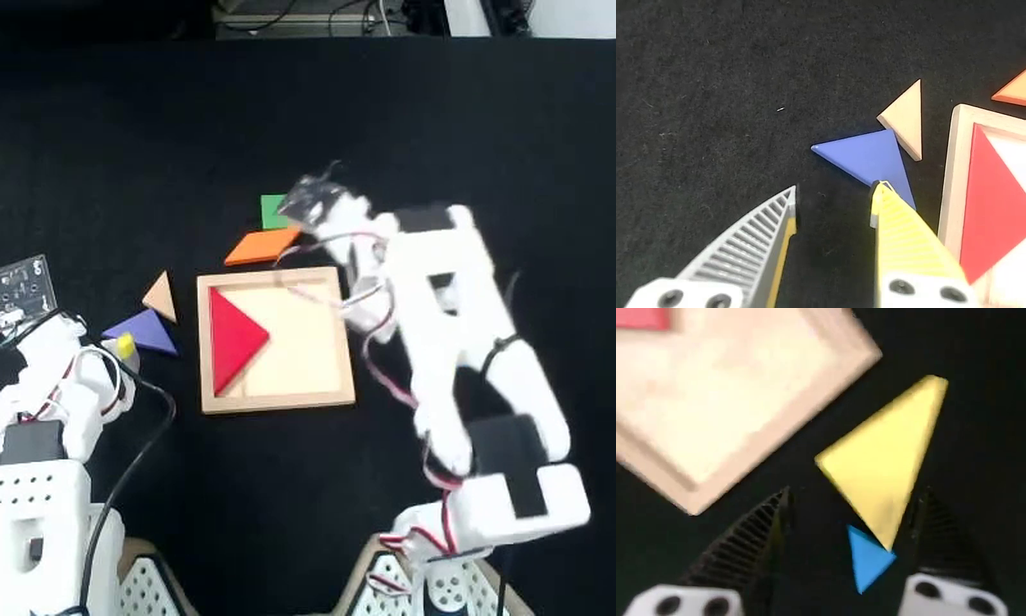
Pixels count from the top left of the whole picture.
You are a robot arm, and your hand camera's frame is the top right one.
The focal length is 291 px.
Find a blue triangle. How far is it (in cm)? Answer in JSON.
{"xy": [868, 158], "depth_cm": 16.0}
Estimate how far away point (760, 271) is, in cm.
8.6
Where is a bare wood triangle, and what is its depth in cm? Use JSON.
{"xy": [905, 120], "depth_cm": 16.8}
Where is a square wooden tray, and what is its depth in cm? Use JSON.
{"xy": [952, 173], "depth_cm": 16.9}
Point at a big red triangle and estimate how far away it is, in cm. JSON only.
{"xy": [993, 199], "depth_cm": 16.6}
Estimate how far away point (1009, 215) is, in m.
0.17
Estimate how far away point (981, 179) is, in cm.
16.8
